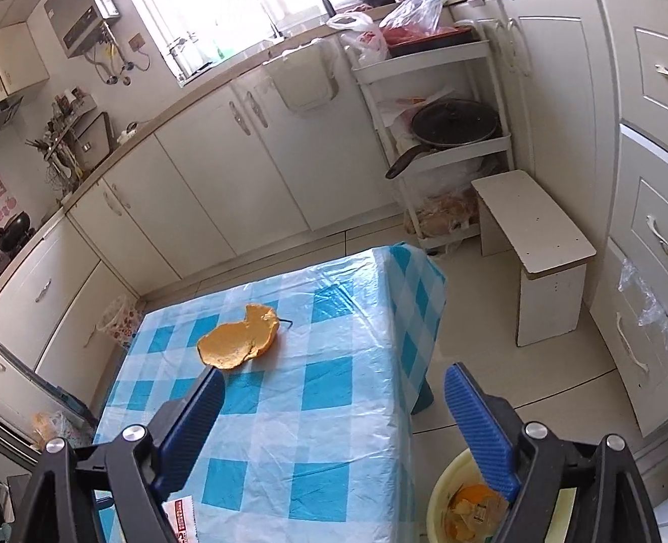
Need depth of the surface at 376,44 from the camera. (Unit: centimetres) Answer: 63.9
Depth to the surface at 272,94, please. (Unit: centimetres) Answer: 86.5
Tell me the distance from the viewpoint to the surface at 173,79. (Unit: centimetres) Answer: 123.1
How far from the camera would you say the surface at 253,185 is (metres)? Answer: 1.098
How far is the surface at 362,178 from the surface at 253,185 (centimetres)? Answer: 40.0
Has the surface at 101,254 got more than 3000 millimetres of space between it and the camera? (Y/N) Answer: N
